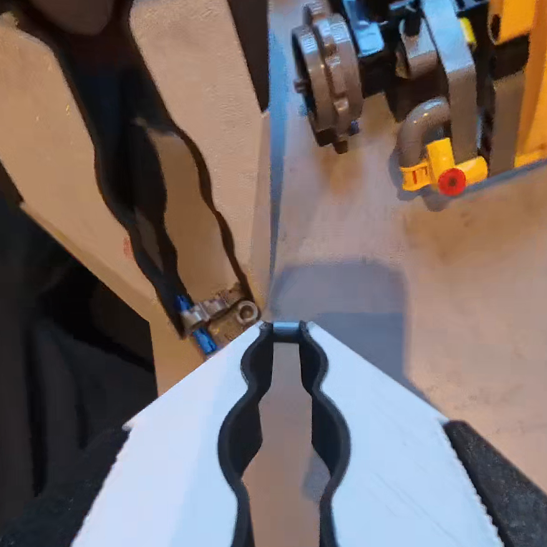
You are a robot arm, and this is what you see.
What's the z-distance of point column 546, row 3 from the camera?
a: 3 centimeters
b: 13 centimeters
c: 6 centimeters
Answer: b
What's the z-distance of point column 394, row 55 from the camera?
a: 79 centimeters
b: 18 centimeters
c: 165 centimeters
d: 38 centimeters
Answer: b
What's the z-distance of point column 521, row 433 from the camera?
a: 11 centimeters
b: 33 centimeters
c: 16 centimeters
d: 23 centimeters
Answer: c
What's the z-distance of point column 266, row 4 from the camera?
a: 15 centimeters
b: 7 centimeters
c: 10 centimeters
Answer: a
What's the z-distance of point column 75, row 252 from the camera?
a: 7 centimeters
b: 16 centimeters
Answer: b
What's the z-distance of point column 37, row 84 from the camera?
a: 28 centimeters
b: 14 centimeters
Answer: b
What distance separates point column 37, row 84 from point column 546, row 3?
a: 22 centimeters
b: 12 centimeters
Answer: b
